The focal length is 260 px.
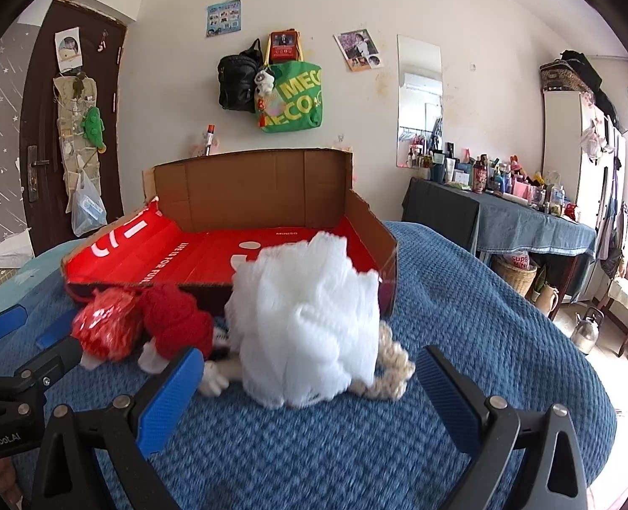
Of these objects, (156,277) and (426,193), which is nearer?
(156,277)

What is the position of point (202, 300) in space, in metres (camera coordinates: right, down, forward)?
(-0.094, 0.037, 0.200)

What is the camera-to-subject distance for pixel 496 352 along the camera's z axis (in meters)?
0.166

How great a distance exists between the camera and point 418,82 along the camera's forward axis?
1.190 metres

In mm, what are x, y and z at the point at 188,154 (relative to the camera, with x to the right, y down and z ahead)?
(-714, -594, 1288)

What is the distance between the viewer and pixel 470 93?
1.199m

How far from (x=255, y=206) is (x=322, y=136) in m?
1.049

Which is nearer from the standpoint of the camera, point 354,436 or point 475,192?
point 354,436

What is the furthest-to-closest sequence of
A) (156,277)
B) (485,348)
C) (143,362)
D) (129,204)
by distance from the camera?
(129,204), (156,277), (485,348), (143,362)

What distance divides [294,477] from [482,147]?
187.8 centimetres

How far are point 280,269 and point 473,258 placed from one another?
34.4 cm

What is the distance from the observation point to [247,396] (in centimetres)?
14.4

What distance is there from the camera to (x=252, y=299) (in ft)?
0.413

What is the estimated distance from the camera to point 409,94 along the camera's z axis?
1222 millimetres

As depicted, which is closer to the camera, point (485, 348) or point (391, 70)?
point (485, 348)

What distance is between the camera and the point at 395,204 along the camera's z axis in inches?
58.04

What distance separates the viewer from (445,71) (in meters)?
1.151

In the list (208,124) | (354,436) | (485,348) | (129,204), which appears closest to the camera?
(354,436)

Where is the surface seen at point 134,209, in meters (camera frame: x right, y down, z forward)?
(-1.173, -0.321, 1.379)

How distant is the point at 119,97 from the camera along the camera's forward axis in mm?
1077

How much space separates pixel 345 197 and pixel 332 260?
1.033 ft

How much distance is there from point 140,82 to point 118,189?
0.720 metres

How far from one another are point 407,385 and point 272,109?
4.168 feet
